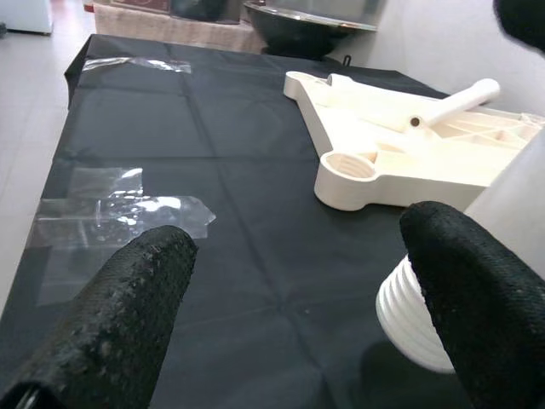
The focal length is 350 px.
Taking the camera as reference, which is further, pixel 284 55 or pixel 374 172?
pixel 284 55

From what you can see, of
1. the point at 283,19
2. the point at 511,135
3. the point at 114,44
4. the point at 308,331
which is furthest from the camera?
the point at 283,19

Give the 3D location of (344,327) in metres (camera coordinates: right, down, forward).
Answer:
(0.046, 0.084, 0.235)

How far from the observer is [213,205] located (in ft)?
1.047

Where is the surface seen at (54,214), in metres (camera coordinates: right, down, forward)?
(-0.178, 0.007, 0.272)

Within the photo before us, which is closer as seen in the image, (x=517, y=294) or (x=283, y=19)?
(x=517, y=294)

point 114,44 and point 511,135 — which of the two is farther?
point 114,44

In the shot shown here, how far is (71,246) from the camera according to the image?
248 millimetres

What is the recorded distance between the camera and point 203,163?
0.380 m

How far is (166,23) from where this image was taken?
1106 millimetres

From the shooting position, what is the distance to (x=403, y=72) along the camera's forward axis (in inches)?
39.70

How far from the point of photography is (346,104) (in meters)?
0.564

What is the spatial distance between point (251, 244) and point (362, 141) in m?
0.214

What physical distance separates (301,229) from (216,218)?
0.254 ft

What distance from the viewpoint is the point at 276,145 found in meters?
0.451

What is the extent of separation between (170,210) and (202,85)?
35.5 cm

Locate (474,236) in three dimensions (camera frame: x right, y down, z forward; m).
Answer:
(0.045, 0.007, 0.078)

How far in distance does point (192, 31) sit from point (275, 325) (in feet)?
3.816

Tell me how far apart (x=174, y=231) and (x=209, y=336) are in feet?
0.459

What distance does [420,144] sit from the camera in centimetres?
46.5

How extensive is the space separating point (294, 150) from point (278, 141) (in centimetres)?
2.6

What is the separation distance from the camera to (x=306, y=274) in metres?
0.270

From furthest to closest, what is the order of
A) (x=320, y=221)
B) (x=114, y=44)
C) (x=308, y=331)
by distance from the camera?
(x=114, y=44) > (x=320, y=221) > (x=308, y=331)
